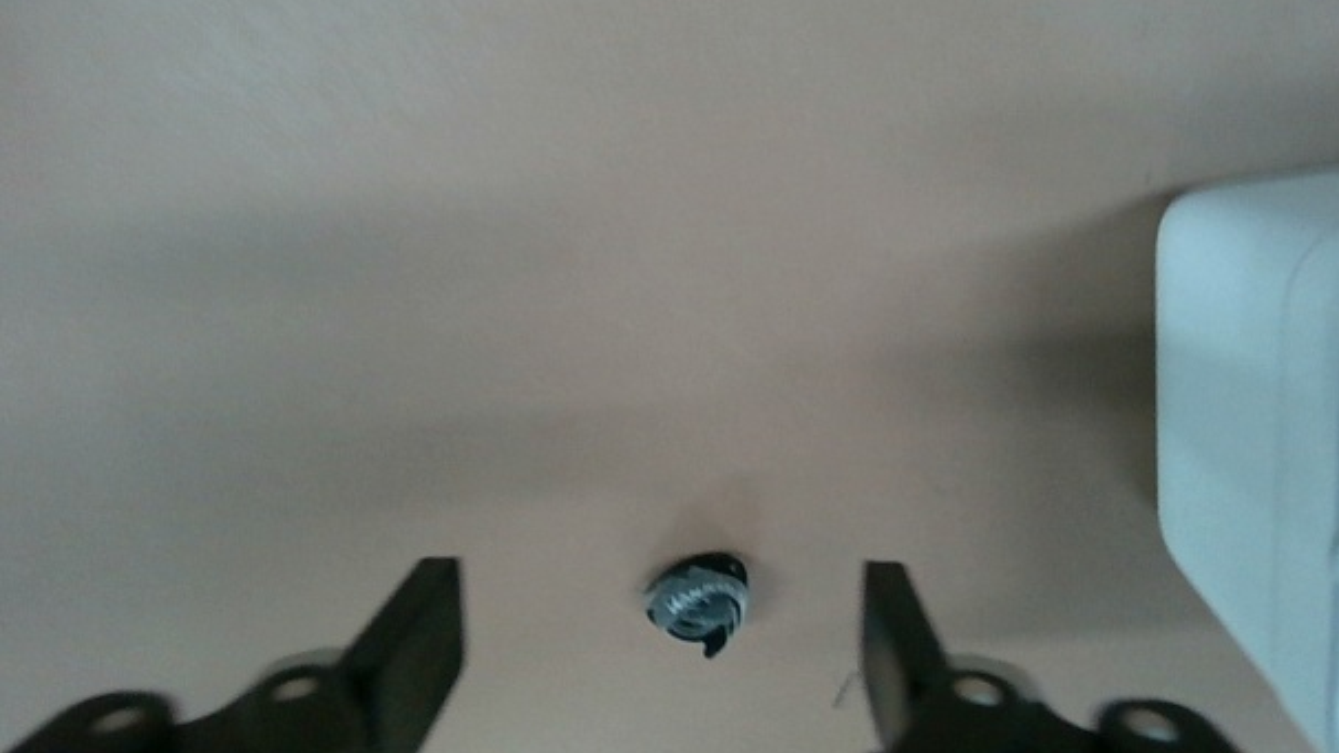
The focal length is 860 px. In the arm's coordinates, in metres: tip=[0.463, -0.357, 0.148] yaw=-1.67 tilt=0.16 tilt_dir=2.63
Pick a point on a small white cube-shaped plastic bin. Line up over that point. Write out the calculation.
Small white cube-shaped plastic bin: at (1289, 270)
Going straight down, the gripper lands at: (712, 378)
Gap right in the image: about 0.158 m
Gap up in the image: about 0.053 m
Image right, in the arm's axes = (cos(yaw), sin(yaw)) = (cos(-1.67), sin(-1.67)) = (-0.099, -0.995)
Image up, in the arm's axes = (-sin(yaw), cos(yaw)) = (0.995, -0.099)
Move = gap right * image right + gap up * image up = 0.158 * (-0.099, -0.995) + 0.053 * (0.995, -0.099) = (0.037, -0.162) m
Goal = tip + move = (0.463, -0.357) + (0.037, -0.162) = (0.500, -0.519) m
Length of the move = sqrt(0.037^2 + (-0.162)^2) = 0.166 m
Already lined up (within 0.02 m)? 0.166 >= 0.02, so no
